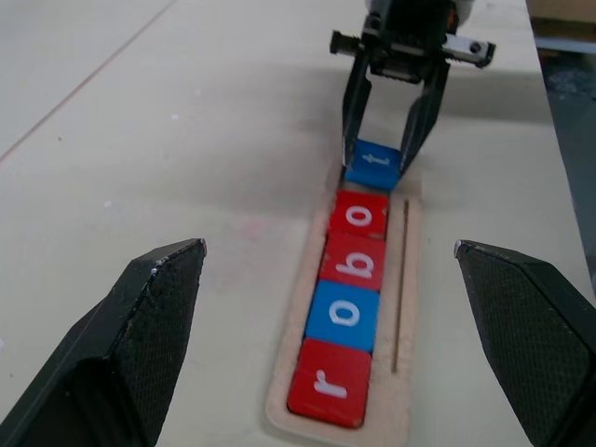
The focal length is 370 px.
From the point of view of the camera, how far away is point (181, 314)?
8.4 centimetres

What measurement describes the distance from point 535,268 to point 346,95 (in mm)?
179

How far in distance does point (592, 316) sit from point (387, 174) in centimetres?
16.6

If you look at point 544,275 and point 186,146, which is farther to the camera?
point 186,146

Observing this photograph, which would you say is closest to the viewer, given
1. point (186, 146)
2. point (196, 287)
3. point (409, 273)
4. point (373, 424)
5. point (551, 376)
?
point (551, 376)

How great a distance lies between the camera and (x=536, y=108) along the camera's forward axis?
28.2 cm

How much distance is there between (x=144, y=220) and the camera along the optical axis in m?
0.21

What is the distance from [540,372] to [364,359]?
0.331 ft

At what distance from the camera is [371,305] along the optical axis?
0.18m

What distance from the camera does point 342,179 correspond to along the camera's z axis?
0.23 meters

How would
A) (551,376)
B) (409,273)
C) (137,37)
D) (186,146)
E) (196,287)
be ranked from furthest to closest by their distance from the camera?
(137,37) → (186,146) → (409,273) → (196,287) → (551,376)

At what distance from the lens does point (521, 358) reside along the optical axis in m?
0.07

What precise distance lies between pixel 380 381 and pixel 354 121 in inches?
5.83

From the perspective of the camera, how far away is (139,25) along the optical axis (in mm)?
352

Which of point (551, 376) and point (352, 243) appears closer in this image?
point (551, 376)

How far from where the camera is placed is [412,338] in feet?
0.56

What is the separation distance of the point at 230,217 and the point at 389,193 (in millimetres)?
97

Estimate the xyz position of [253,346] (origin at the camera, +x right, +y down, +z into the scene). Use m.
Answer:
(-0.020, 0.056, 0.170)

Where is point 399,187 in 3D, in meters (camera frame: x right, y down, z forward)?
(0.064, -0.023, 0.229)

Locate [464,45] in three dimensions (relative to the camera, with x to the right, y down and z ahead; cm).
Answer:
(9.5, -10.2, 20.6)

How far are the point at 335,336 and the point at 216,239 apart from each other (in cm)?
8.5

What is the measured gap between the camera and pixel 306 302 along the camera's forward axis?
0.18 metres

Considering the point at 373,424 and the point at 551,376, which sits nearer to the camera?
the point at 551,376
